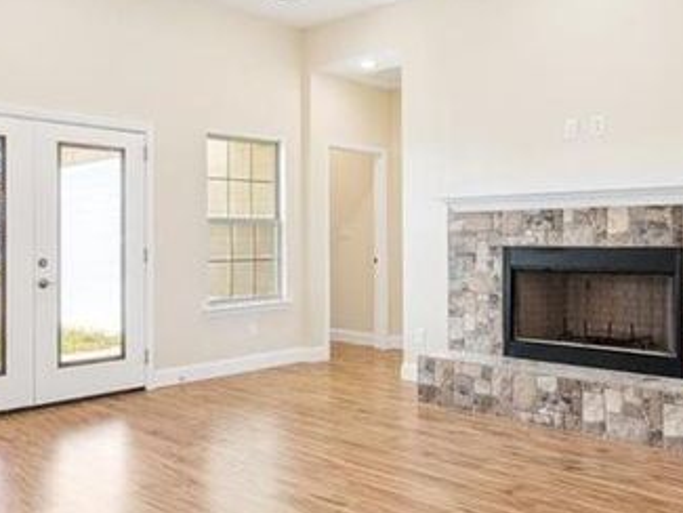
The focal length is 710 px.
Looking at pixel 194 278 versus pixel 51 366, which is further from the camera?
pixel 194 278

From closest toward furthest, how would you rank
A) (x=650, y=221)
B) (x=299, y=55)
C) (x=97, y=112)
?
(x=650, y=221) < (x=97, y=112) < (x=299, y=55)

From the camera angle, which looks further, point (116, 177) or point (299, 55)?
point (299, 55)

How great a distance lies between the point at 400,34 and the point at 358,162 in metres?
2.22

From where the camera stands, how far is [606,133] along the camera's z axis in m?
4.78

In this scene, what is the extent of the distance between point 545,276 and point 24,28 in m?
4.11

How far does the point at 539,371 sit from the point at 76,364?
337 cm

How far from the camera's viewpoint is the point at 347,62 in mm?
6805

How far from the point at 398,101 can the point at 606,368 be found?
433 cm

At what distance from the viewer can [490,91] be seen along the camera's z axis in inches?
212

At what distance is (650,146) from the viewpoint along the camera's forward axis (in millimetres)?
4585

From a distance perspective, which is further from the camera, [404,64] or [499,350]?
[404,64]

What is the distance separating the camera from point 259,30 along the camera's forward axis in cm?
669

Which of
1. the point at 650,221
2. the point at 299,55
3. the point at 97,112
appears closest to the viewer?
the point at 650,221

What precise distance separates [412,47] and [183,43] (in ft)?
6.43

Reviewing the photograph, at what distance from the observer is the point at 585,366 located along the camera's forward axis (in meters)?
4.82

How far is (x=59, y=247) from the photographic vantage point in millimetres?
5185

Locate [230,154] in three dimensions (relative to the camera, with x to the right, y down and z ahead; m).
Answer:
(-1.04, -0.92, 6.51)

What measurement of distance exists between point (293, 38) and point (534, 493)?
5.06 meters

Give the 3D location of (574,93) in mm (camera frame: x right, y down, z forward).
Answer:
(1563, -1088, 4931)

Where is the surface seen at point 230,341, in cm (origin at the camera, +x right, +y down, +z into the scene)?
(-103, 79, 642)

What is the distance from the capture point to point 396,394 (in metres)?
5.62

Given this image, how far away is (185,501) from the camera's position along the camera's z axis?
10.8 feet
